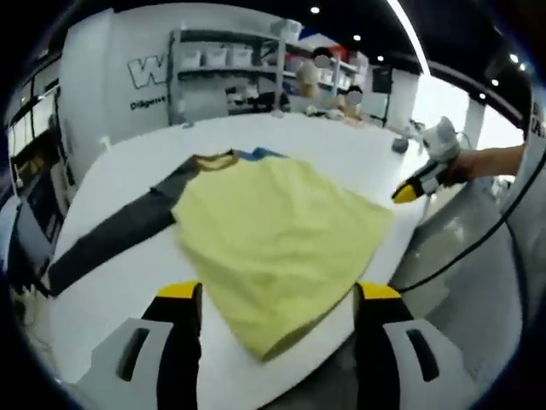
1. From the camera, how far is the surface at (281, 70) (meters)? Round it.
Around 2.16 m.
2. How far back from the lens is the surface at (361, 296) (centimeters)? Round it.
It's about 9 cm away.
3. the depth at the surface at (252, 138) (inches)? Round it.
I'd estimate 26 in.
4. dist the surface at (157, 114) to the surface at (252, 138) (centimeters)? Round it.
Roughly 235 cm in a straight line.
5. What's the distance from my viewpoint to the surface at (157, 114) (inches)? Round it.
The depth is 77 in.
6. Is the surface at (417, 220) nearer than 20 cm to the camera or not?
Nope
